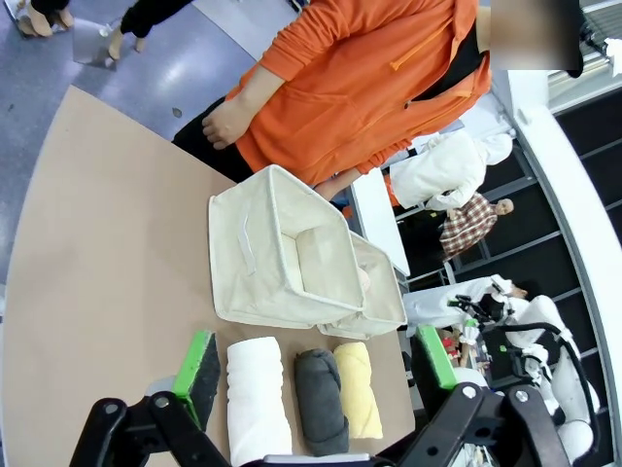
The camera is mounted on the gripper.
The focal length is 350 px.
Input: Is it the case that pixel [170, 318] lies farther from the camera than pixel [56, 235]?
A) No
B) Yes
Output: B) Yes
Input: Estimate the distance between the camera and pixel [226, 217].
A) 119.4 cm
B) 55.8 cm
C) 26.1 cm
D) 255.4 cm
Output: B) 55.8 cm
Input: how far away is pixel [579, 194] from the camera in this shot
A) 188.7 cm
B) 311.9 cm
Output: B) 311.9 cm
Input: I want to know how far pixel [275, 281] is from the camera.
A) 189.0 cm
B) 75.2 cm
C) 47.4 cm
D) 119.2 cm
Output: C) 47.4 cm
